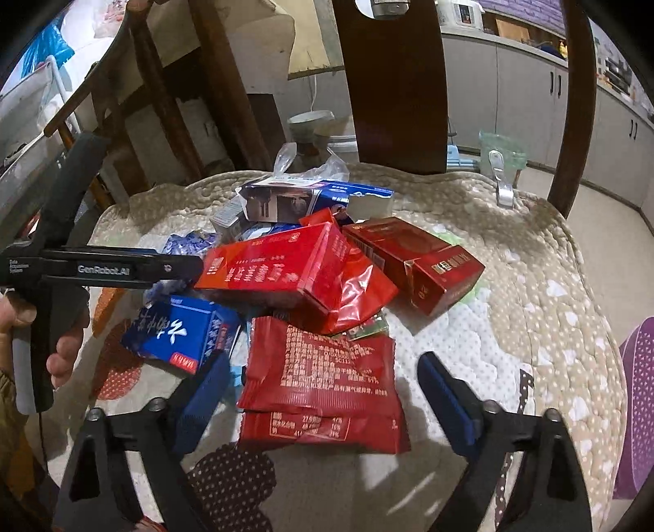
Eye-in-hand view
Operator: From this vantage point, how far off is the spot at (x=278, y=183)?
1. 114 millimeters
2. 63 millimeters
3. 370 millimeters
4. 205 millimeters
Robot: 4
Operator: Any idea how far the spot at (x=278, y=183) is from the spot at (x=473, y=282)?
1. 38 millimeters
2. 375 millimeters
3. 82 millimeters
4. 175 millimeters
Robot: 4
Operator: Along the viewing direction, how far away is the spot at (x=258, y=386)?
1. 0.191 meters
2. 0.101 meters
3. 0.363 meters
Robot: 2
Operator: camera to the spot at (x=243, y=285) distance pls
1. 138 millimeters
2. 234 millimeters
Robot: 1
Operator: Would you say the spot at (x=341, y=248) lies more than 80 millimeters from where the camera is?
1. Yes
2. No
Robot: 1
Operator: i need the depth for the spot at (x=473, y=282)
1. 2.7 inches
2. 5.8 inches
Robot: 2
